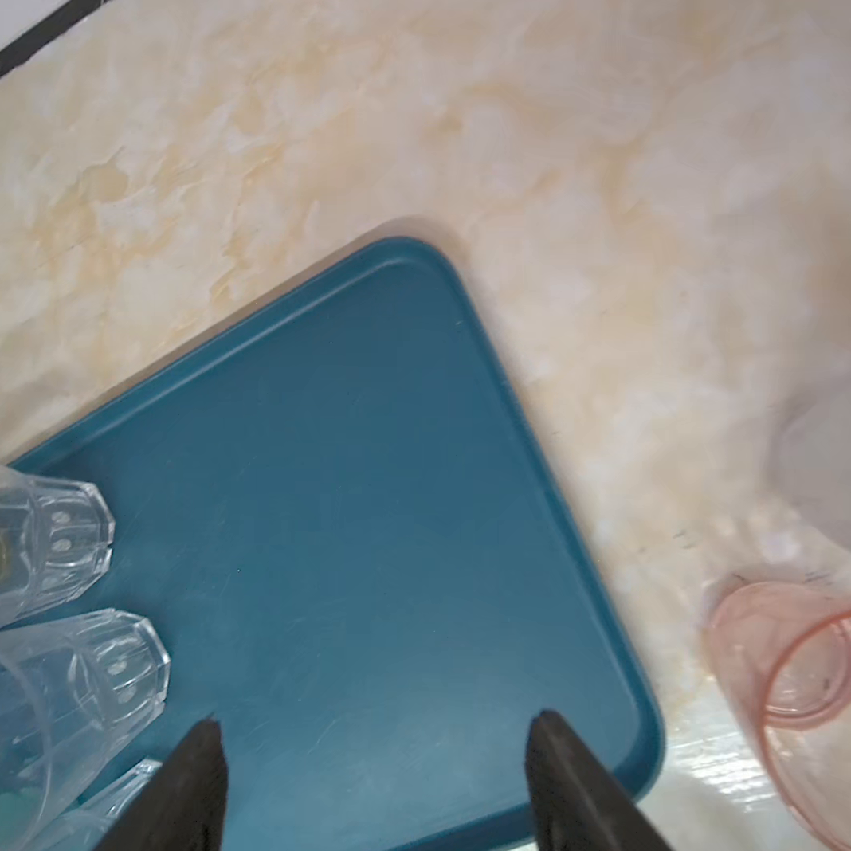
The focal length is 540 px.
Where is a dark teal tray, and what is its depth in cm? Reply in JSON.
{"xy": [351, 563], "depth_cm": 27.5}
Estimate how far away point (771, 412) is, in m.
0.233
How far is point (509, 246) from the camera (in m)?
0.265
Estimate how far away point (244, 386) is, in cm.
29.4
